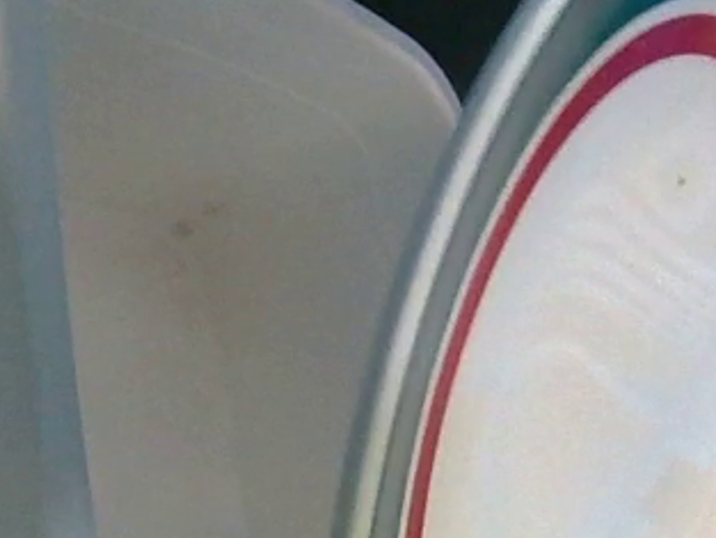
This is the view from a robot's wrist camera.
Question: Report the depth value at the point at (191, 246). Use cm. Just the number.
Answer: 48.9

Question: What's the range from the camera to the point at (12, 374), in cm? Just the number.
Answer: 21.9

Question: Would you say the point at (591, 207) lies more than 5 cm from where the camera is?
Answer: Yes.

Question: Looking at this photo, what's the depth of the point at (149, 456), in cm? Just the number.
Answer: 43.6

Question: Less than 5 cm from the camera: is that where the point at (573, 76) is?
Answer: No.

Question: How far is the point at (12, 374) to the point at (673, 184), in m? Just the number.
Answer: 0.161

